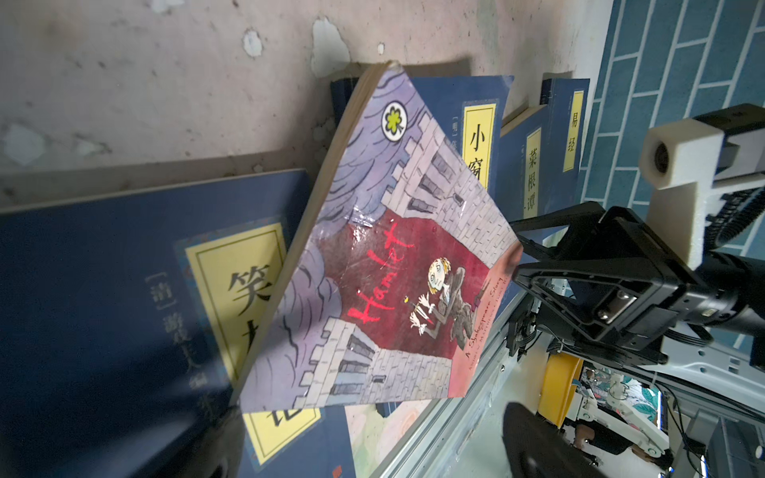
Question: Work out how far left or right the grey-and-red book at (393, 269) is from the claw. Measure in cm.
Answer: 1.1 cm right

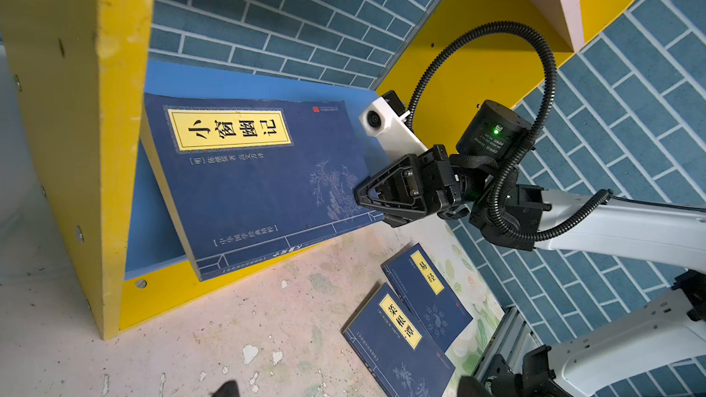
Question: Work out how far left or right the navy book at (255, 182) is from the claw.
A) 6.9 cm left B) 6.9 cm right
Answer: A)

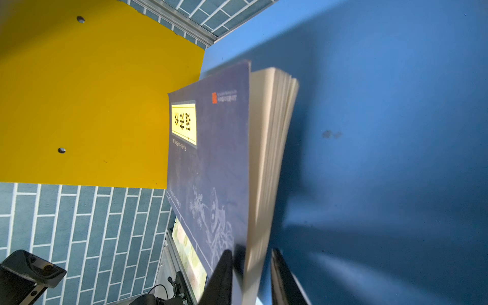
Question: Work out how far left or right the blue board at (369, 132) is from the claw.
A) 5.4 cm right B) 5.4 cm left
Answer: A)

